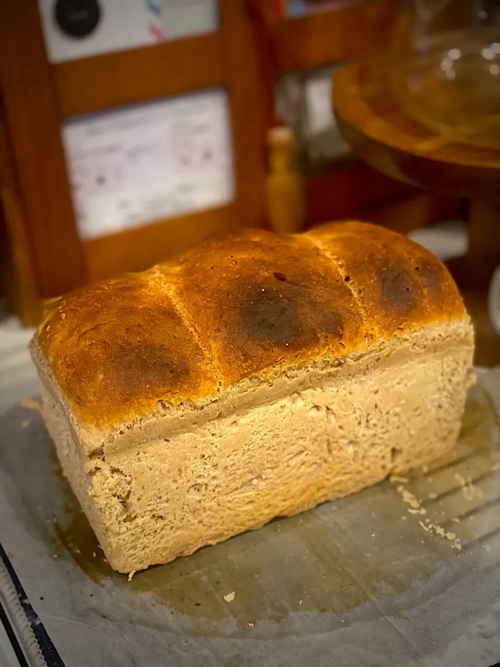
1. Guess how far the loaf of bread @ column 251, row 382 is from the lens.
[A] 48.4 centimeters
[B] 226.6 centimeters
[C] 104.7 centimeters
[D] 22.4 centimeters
A
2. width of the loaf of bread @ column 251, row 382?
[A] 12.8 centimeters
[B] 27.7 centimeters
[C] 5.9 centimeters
A
